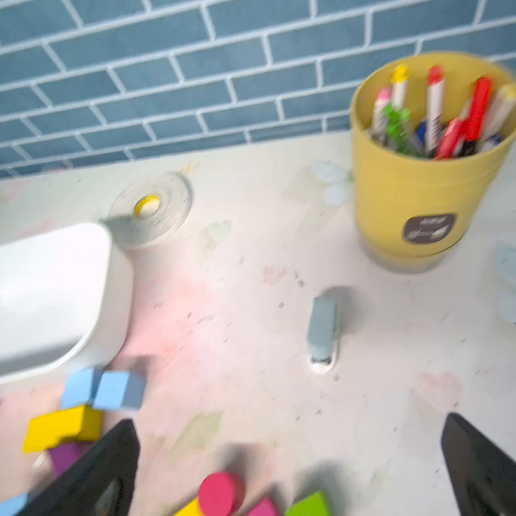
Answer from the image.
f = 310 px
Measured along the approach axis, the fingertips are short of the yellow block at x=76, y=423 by 12.9 cm.
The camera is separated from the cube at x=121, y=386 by 30.1 cm.
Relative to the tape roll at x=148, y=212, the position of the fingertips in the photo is lower.
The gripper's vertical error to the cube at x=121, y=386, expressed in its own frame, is 15.5 cm down.
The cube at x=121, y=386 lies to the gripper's left.
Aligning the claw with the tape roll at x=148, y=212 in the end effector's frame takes 20.1 cm left and 6.4 cm down.
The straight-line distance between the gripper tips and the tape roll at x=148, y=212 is 42.4 cm.
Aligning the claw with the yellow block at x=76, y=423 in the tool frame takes 19.9 cm left and 17.8 cm down.
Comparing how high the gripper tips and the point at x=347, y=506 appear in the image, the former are higher.
